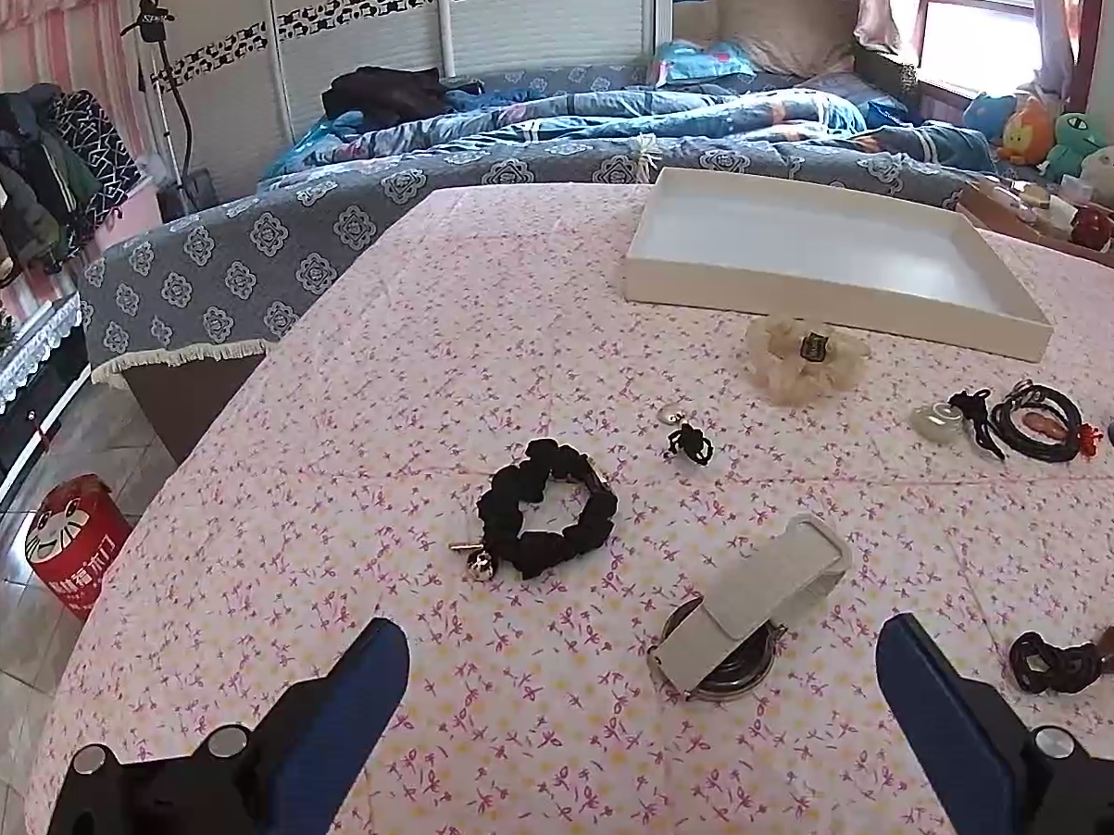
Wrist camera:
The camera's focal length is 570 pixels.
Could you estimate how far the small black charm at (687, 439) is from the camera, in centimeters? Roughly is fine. approximately 29 centimeters
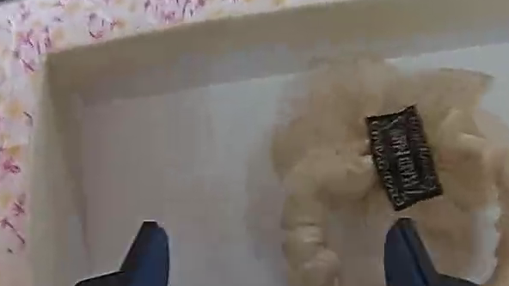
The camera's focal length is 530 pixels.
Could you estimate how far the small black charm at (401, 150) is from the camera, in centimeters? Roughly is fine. approximately 14 centimeters
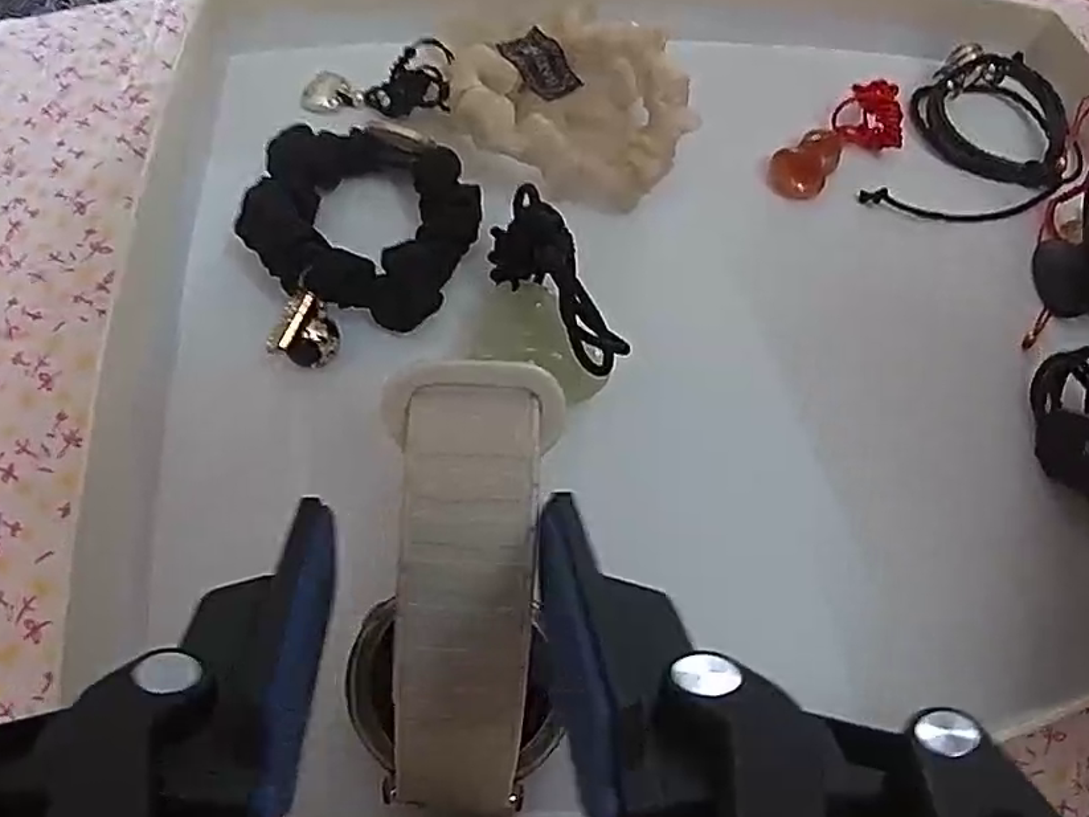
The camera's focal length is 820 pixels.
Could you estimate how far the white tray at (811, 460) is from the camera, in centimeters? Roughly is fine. approximately 18 centimeters
